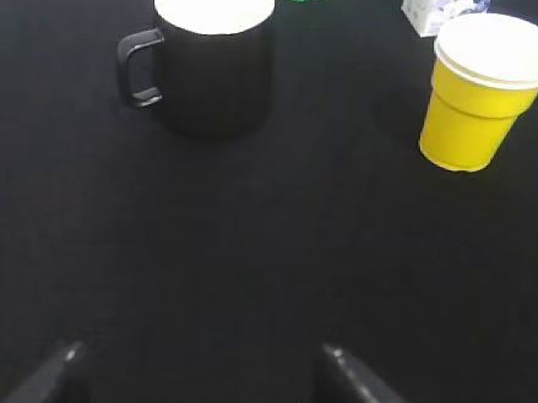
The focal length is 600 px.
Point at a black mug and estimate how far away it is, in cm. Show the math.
Pixel: (204, 47)
Opposite edges: (116, 51), (271, 57)
Apparent size = √((271 - 116)² + (57 - 51)²) = 155 px
Actual size ≈ 10.5 cm
Distance from the camera = focal length × actual size / apparent size = 600 × 10.5 / 155 = 40.6 cm
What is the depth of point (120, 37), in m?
0.53
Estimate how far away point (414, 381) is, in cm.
31.0
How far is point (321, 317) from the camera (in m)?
0.34
